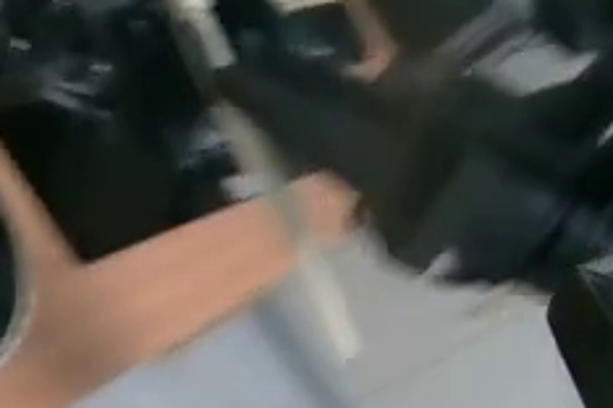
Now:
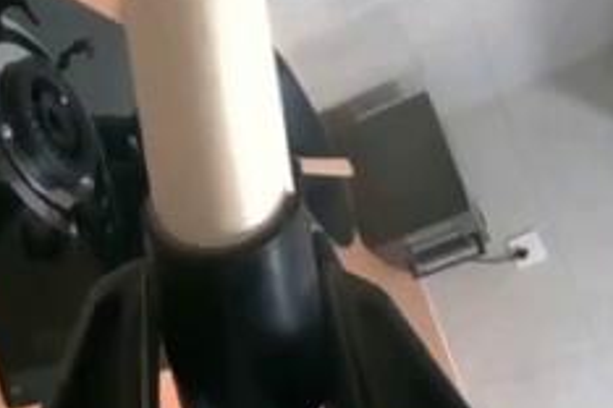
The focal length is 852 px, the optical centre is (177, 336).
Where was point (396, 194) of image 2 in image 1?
[425, 4]
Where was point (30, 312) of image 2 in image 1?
[79, 188]
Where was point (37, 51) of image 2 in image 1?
out of view
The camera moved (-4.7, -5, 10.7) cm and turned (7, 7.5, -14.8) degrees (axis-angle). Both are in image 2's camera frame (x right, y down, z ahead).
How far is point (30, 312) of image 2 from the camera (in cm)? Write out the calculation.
Match in image 1: (79, 188)
Lens distortion: small
Without the rotation = (79, 188) rotated by (-7, -7.5, 14.8) degrees = (-4, 256)
Disparity in y = 256 - 312 = -56 px
Pixels from centre = 256 - 336 = -80 px
Depth = (focal length * move down - pixels from centre * move ahead) / disparity = (852 * (-5) - (-80) * 10.7) / (-56) = (-4260 - (-856)) / (-56) = -3404 / (-56) = 60.8 cm
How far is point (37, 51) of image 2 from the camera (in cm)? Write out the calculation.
Match in image 1: out of view, so can't triangulate
Depth ~ 73.3 cm
